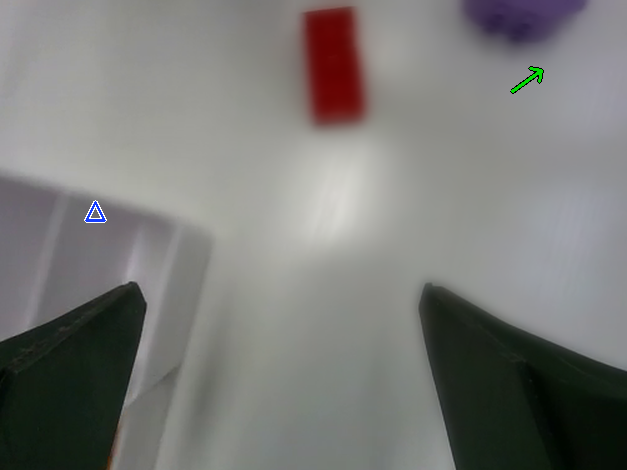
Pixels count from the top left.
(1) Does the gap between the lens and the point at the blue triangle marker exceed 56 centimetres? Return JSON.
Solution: {"answer": false}
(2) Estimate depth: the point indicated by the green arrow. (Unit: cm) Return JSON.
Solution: {"answer_cm": 29.3}
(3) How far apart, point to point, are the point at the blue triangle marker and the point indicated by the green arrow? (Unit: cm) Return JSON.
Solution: {"answer_cm": 26.4}
